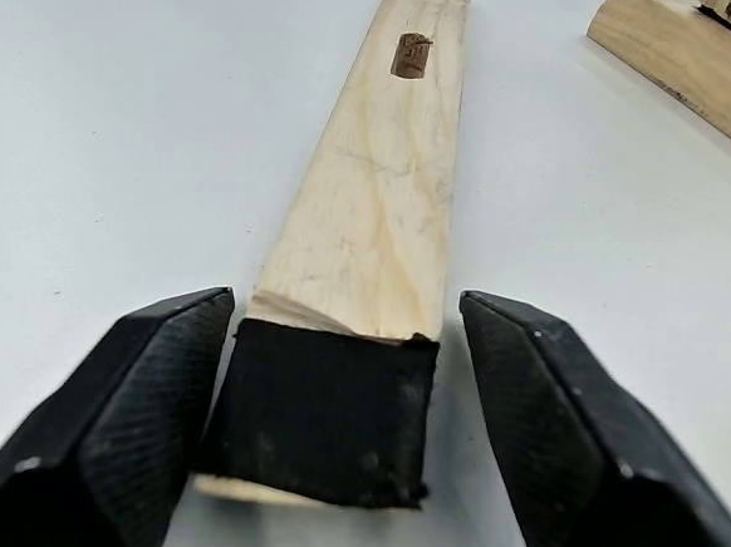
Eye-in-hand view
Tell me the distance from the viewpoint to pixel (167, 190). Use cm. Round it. Approx. 12 centimeters
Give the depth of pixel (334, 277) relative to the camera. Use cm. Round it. Approx. 8 centimeters
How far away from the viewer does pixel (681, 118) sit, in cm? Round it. Approx. 17 centimeters
